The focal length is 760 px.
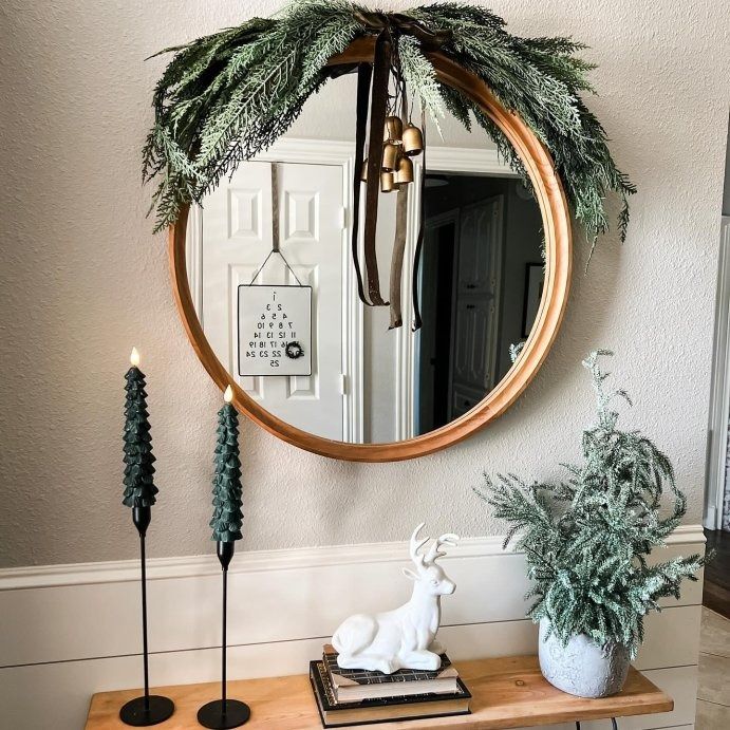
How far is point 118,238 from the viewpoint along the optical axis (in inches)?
49.7

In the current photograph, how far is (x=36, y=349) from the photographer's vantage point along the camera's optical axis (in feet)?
4.09

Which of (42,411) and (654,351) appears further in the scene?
(654,351)

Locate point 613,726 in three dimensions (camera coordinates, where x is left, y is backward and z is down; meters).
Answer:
(-0.48, -1.48, 0.70)

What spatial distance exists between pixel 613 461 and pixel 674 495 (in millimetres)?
330

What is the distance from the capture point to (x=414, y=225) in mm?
1352

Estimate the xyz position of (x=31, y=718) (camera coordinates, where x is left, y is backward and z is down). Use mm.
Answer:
(567, -1296, 601)

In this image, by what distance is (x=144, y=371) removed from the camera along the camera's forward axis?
1299 mm

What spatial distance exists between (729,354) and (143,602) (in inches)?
168

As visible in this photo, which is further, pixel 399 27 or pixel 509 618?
pixel 509 618

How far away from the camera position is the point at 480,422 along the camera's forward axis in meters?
1.42

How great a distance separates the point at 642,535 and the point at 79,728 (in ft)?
3.34

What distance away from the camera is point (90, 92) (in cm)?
123

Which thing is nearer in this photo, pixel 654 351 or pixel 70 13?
pixel 70 13

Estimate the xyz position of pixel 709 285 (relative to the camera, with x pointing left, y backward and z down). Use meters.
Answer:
(-0.71, -1.57, -0.16)

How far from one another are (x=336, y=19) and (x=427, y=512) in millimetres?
881

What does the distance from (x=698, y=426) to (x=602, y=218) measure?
526 millimetres

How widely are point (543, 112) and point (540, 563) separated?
2.55ft

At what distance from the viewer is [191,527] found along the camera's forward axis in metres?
1.34

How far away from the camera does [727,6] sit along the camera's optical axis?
1.52m

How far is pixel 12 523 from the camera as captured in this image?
126 cm
